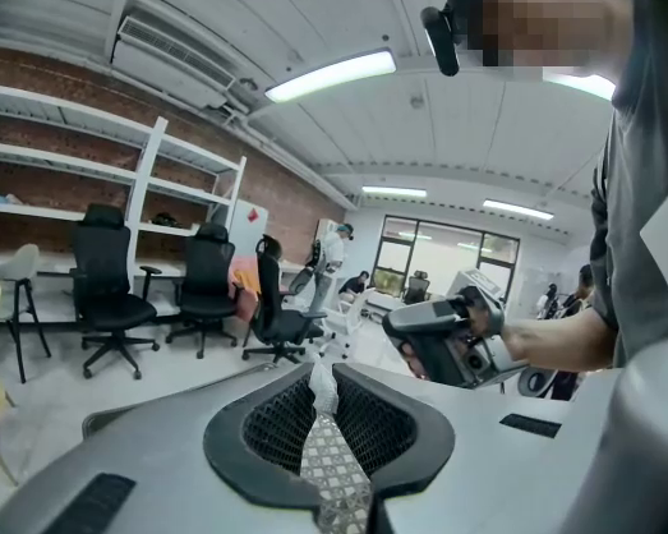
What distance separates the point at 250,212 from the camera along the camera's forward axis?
6.771 feet

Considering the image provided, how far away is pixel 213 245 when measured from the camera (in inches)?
64.69

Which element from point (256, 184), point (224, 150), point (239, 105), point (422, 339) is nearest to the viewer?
point (422, 339)

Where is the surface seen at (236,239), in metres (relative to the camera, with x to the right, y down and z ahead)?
(-1.077, -0.310, 1.991)

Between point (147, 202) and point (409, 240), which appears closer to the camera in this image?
point (147, 202)

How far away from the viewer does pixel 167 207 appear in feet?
5.435

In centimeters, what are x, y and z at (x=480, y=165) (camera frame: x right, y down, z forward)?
(196.2, -134.2, 208.2)

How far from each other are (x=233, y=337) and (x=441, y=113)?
295.8 cm

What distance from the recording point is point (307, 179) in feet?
11.025

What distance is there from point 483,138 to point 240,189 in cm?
303.2

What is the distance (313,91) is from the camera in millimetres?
1262

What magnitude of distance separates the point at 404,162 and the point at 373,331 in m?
2.659

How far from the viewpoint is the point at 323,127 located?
7.316ft

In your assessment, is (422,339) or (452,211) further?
(452,211)

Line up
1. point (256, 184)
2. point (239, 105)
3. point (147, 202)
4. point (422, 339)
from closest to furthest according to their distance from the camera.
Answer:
point (422, 339) < point (147, 202) < point (239, 105) < point (256, 184)

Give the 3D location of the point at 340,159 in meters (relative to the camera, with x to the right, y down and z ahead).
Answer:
(0.124, -1.822, 3.031)

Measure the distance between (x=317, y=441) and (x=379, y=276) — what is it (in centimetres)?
450.7

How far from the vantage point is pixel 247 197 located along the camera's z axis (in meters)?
2.506

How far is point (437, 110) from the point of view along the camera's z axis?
1480 millimetres

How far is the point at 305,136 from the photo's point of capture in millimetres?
2504

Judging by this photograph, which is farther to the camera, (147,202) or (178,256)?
(178,256)

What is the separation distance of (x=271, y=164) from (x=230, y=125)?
0.917 m

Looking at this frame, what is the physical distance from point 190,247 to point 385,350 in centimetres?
248.9
